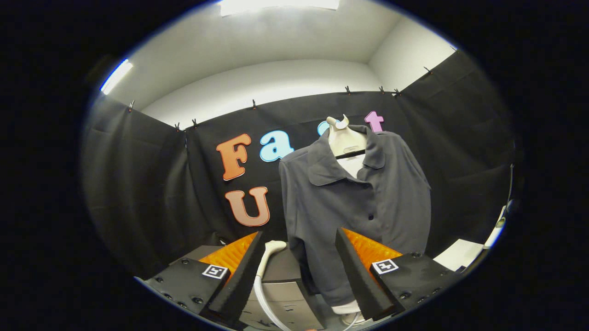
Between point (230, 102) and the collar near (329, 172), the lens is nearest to the collar near (329, 172).
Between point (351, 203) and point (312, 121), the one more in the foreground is point (351, 203).
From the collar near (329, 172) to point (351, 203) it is 110 mm.
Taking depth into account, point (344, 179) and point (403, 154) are 225 mm apart.
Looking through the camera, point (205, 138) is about 1018 mm away.
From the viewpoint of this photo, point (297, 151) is 421 mm away.
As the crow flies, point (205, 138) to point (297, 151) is 991 mm.
